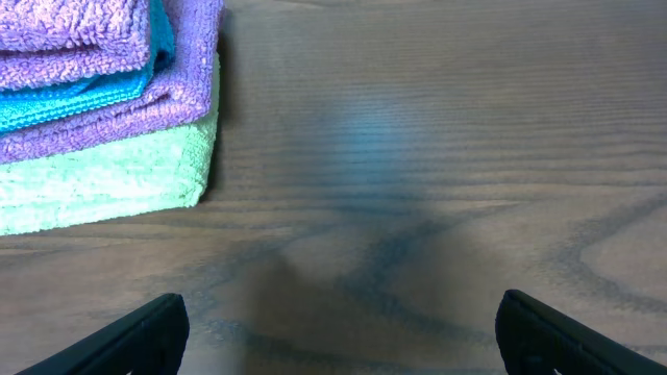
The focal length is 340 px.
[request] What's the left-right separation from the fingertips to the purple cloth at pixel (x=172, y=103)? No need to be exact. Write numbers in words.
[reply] left eight centimetres
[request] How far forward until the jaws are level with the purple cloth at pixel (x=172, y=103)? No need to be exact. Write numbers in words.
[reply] ten centimetres
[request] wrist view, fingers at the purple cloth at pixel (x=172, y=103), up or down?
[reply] up
